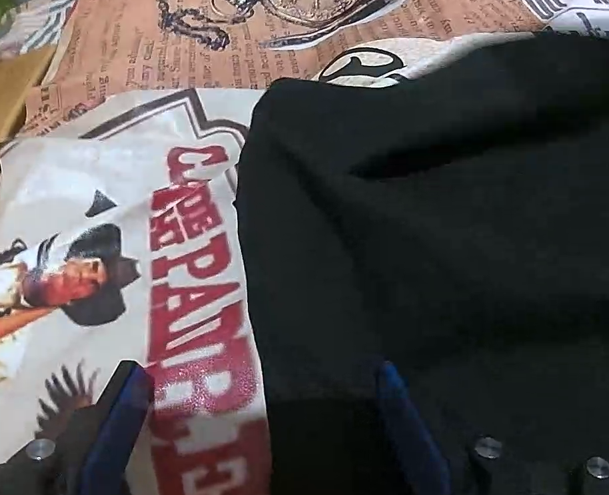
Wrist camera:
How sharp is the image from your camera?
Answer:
Somewhat soft and grainy
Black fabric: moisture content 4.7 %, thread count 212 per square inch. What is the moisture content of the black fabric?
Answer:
4.7 %
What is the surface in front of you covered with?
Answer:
It is covered with printed, cloth-like material bearing pictures and lettering.
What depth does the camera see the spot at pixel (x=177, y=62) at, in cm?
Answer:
Roughly 28.2 centimeters.
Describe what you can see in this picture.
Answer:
A piece of black fabric lies over printed cloth showing red lettering and a person in a dark cowboy hat, with dark and blue gripper parts along the bottom edge.
